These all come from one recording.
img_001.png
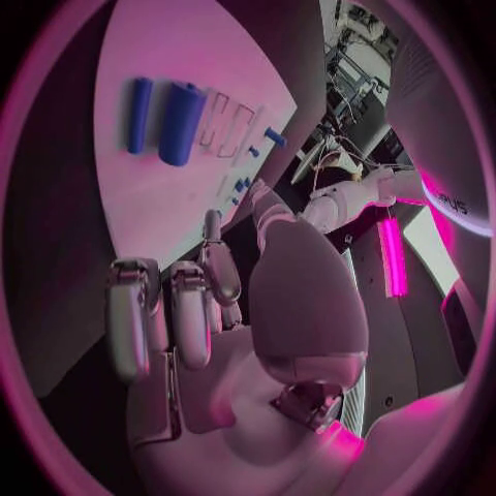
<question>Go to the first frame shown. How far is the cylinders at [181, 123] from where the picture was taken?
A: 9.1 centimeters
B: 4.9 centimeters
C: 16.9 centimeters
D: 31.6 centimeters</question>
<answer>A</answer>
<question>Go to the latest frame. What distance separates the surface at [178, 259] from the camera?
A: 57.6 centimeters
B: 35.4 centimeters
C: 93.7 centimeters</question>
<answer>B</answer>
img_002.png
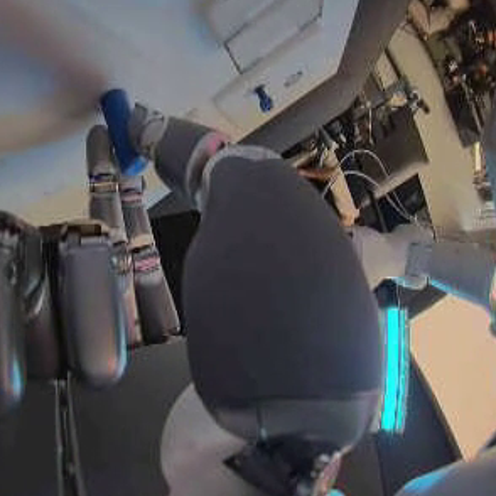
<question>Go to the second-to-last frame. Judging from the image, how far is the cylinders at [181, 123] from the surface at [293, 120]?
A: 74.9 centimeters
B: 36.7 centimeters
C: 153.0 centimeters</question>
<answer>B</answer>
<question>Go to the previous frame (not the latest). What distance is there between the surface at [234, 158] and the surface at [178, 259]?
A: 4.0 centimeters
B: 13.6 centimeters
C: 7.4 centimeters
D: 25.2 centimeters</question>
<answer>D</answer>
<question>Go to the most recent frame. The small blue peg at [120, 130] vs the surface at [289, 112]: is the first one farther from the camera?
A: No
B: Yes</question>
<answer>A</answer>
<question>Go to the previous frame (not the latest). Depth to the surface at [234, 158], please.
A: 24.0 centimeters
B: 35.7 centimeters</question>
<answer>A</answer>
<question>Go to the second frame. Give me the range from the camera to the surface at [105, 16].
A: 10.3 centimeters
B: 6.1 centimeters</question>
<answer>B</answer>
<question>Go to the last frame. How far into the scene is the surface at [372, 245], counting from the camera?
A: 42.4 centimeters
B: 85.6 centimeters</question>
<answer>A</answer>
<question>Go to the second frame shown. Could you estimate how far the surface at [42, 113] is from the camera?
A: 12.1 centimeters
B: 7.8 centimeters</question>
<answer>B</answer>
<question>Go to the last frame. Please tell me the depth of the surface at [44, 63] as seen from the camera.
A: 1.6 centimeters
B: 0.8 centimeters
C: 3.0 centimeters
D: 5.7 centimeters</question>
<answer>D</answer>
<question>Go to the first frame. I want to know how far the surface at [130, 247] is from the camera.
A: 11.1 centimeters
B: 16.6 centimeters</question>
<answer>B</answer>
